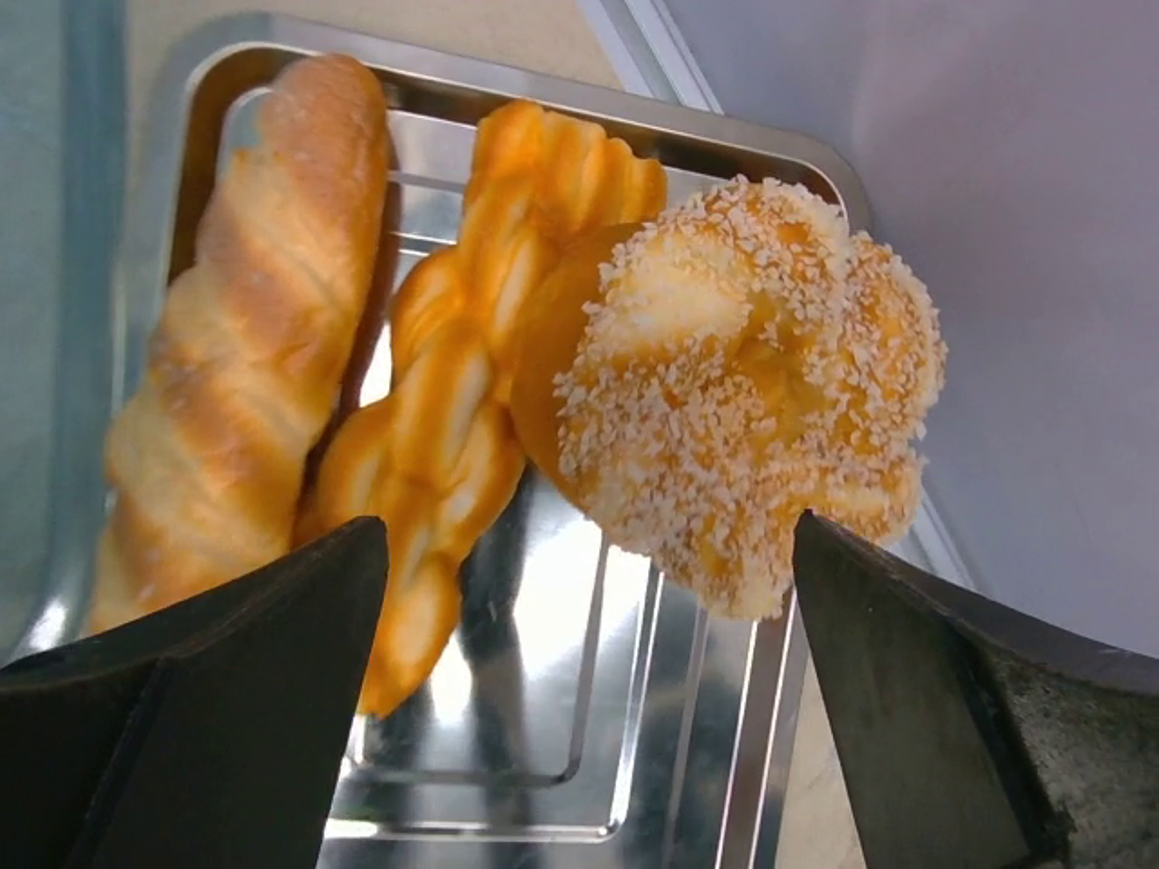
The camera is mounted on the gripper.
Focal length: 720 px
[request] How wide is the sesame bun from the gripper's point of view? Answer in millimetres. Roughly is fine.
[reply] 121 mm
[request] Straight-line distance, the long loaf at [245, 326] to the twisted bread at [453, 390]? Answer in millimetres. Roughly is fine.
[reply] 65 mm
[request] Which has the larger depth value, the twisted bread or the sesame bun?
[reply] The twisted bread
